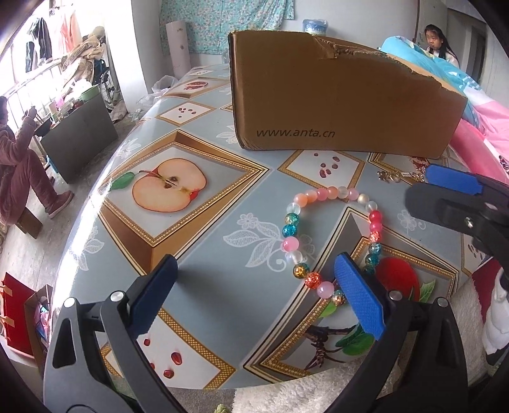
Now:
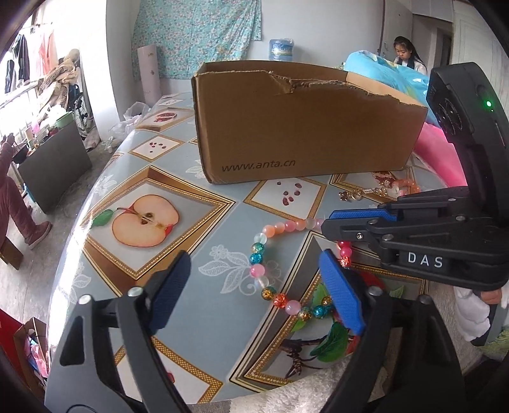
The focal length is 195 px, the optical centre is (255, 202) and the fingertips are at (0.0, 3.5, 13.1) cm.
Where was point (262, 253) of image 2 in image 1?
[296, 225]
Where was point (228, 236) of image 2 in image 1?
[259, 204]
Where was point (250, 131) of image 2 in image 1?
[289, 94]
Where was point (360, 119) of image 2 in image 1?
[403, 97]
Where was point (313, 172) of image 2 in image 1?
[352, 147]
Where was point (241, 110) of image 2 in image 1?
[281, 70]
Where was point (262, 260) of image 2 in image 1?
[296, 233]
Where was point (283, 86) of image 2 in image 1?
[327, 50]
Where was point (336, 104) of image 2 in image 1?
[381, 76]
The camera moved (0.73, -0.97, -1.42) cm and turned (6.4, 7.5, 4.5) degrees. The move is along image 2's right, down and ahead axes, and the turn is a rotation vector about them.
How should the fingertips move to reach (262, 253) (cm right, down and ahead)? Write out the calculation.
Match in image 1: (296, 225)
Lens distortion: too large to triangulate
Estimated depth: about 14.6 cm
Right of the camera: about 0.5 cm
Down from the camera: about 4.0 cm
Offset = (right, down, depth) - fingertips = (0.5, 4.0, 14.6) - (0.0, 3.5, 13.1) = (0.5, 0.5, 1.5) cm
Between the fingers? maybe
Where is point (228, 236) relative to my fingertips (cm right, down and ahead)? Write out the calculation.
Match in image 1: (259, 204)
Lens distortion: small
With the camera's turn undone = (259, 204) rotated by (-6.4, -7.5, -4.5) degrees = (234, 227)
Shift in y = 227 - 236 = -9 px, too small to triangulate
Estimated depth: about 16.3 cm
Right of the camera = (x - centre x) * depth / focal length = (228 - 255) * 16.3 / 195 = -2.3 cm
Down from the camera = (y - centre y) * depth / focal length = (236 - 202) * 16.3 / 195 = 2.8 cm
Offset = (right, down, depth) - fingertips = (-2.3, 2.8, 16.3) - (0.0, 3.5, 13.1) = (-2.3, -0.7, 3.2) cm
Between the fingers? no
